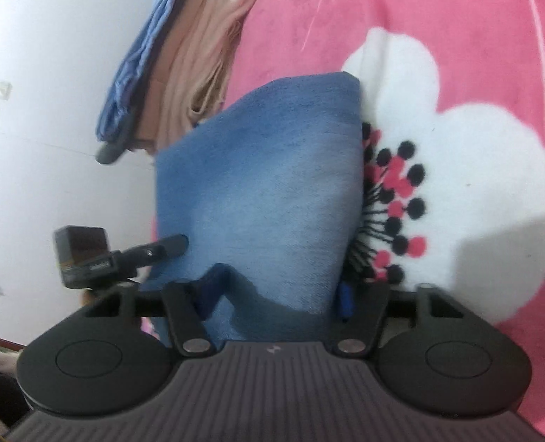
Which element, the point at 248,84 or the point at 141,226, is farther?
the point at 141,226

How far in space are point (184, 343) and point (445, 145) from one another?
0.442 feet

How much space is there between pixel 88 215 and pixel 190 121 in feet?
3.36

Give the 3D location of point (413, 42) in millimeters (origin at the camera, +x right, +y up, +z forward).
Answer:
(88, 110, 118)

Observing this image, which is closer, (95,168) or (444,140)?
(444,140)

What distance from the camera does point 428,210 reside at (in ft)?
0.36

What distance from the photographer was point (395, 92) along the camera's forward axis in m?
0.13

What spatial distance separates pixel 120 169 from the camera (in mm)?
1071

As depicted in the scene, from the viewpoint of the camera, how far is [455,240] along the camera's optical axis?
0.321ft

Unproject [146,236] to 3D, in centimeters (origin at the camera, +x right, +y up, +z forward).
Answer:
(-61.6, -8.1, 118.6)

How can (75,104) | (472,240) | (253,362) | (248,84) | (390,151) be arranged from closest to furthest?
(253,362) < (472,240) < (390,151) < (248,84) < (75,104)

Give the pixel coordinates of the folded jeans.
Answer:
[263, 188]

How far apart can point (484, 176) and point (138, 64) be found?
42.0 cm

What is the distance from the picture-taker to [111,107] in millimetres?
299

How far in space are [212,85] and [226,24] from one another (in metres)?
0.12

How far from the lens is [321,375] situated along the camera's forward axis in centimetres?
4.8

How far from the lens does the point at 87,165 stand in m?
0.99

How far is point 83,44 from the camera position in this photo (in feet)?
2.62
